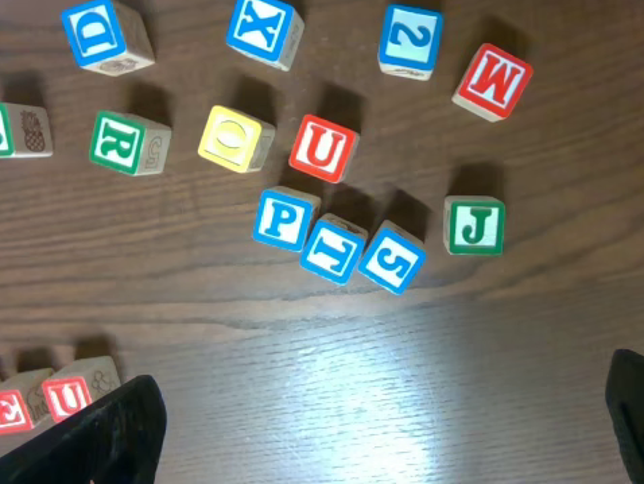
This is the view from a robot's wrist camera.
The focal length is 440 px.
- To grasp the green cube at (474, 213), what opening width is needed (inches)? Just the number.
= 1.3
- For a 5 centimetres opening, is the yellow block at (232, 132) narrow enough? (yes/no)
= Yes.
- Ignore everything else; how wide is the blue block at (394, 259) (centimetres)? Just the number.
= 3.1
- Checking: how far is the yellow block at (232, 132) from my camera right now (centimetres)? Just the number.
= 24.2
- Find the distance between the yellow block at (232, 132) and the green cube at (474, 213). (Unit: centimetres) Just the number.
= 14.1
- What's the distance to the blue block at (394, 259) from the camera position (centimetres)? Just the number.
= 25.0
